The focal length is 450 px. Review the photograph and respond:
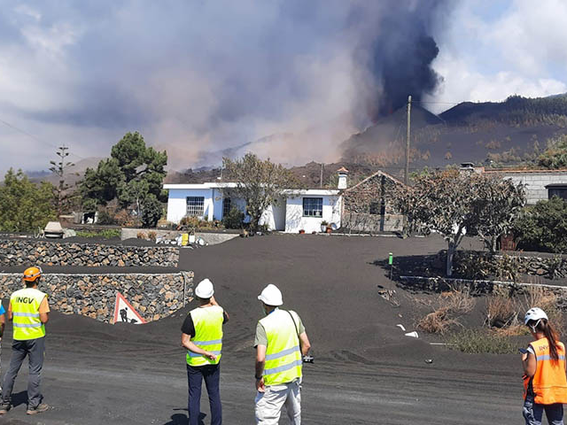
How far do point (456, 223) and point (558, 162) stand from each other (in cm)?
2593

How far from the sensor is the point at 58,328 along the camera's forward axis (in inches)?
542

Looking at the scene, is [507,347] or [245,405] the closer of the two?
[245,405]

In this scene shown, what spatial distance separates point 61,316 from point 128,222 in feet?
80.8

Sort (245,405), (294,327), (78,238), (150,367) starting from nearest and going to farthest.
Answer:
1. (294,327)
2. (245,405)
3. (150,367)
4. (78,238)

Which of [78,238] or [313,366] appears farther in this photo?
[78,238]

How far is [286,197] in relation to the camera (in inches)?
1323

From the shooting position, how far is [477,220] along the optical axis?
17.6 m

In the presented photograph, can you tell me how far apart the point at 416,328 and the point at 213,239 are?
1803 cm

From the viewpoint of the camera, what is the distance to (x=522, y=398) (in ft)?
27.0

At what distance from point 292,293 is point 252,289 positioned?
1696 millimetres

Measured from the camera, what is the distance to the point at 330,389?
28.7 feet

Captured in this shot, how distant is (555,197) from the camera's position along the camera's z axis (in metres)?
20.7

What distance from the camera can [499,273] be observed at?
57.6 ft

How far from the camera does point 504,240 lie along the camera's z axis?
20641mm

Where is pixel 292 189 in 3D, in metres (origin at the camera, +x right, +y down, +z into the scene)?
(0.70, -1.74, 33.46)

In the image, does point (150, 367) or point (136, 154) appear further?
point (136, 154)

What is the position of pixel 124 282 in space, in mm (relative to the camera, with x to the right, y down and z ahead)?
(-6262, 2776, 18001)

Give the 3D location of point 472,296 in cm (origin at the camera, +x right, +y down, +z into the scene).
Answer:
(711, 315, 1682)

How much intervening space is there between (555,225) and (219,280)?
584 inches

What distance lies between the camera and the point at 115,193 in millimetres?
50923

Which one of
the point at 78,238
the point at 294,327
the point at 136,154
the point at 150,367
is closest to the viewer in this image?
the point at 294,327

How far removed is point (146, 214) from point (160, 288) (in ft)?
66.4
